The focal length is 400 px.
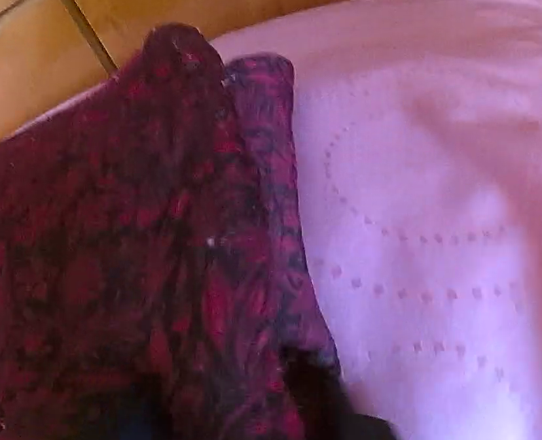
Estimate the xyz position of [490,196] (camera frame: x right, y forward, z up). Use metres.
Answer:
(0.107, 0.179, 0.015)

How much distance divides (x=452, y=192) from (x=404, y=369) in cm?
9.4

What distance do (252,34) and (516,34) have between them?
0.943 ft

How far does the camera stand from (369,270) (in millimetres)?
172

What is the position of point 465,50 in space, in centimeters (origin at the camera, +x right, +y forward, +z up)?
(16.0, 29.0, 14.6)

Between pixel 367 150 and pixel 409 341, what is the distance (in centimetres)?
11.8

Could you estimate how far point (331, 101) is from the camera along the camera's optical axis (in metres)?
0.28

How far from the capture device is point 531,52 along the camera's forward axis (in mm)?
264

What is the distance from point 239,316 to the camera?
117 mm

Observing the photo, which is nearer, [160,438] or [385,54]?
[160,438]

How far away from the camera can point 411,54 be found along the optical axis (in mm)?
301

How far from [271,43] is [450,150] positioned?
0.26m

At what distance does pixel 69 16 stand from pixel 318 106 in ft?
1.46

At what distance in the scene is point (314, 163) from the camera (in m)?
0.23

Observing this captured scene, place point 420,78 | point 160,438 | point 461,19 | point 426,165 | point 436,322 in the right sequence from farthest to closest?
point 461,19
point 420,78
point 426,165
point 436,322
point 160,438

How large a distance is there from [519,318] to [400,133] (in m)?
0.13

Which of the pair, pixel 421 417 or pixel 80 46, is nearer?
pixel 421 417

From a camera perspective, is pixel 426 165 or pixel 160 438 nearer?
pixel 160 438

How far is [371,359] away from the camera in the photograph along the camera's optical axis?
0.473ft

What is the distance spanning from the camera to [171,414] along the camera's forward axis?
10.8 cm

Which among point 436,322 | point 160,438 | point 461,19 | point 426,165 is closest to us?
point 160,438

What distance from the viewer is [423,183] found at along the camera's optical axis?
0.646ft

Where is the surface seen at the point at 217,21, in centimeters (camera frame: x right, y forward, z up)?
(-7.0, 53.5, 28.8)
